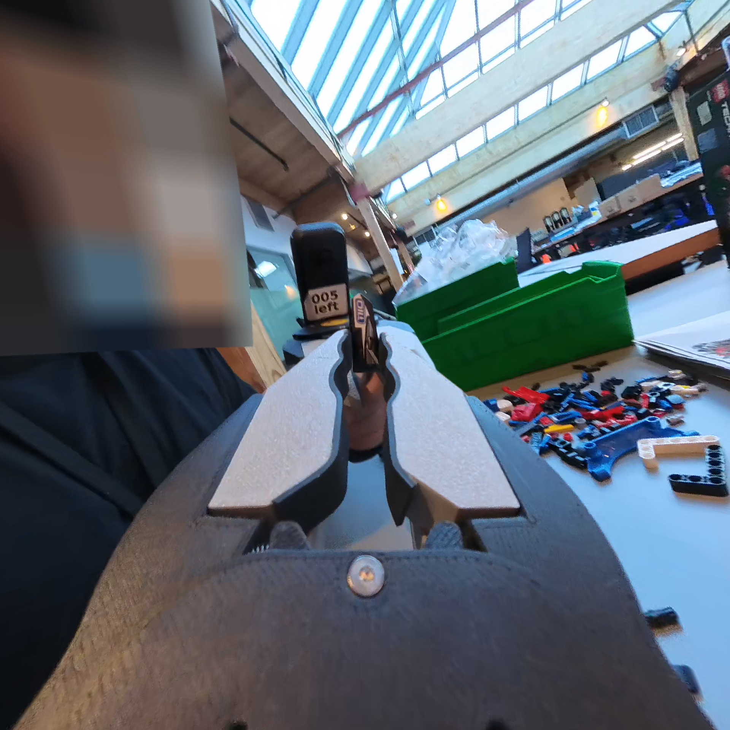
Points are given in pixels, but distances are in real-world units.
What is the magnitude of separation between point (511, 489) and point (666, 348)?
35.3 centimetres

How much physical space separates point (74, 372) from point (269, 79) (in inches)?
142.46

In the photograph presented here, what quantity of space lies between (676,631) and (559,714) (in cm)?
15.3

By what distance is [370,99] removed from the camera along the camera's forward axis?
4927 millimetres

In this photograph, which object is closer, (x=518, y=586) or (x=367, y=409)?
(x=518, y=586)

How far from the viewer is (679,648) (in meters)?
0.121

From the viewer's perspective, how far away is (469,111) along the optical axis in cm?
456.0

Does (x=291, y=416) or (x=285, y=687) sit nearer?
(x=285, y=687)

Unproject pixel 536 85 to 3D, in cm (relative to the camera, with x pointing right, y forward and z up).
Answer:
(238.9, 427.2, 390.0)

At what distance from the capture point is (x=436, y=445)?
0.078 metres

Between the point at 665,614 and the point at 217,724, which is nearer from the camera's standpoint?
the point at 217,724

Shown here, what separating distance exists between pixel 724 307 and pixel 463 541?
527mm

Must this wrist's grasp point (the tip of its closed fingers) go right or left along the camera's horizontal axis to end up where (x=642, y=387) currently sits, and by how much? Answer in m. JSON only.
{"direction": "right", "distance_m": 0.257}

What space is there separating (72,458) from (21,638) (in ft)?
0.309

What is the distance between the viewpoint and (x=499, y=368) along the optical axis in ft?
1.496

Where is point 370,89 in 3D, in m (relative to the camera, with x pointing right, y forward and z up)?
(0.093, 4.818, 4.327)

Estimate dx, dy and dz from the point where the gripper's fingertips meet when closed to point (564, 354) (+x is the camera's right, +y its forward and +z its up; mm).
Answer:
(271, 264, 0)

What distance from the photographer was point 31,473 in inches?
7.37

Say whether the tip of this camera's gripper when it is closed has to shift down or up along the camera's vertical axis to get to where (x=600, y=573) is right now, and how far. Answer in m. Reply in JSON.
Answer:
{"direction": "down", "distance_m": 0.051}

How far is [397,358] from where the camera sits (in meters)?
0.113

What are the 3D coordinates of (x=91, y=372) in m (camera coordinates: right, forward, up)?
(-0.220, 0.246, -0.006)

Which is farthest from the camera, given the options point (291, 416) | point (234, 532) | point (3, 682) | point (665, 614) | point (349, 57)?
point (349, 57)

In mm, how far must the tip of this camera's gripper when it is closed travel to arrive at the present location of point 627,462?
216

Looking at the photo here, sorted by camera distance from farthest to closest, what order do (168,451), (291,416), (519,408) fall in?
(519,408) → (168,451) → (291,416)

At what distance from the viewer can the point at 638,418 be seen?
0.254m

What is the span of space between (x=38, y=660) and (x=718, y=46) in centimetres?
919.5

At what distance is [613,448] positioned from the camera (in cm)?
22.8
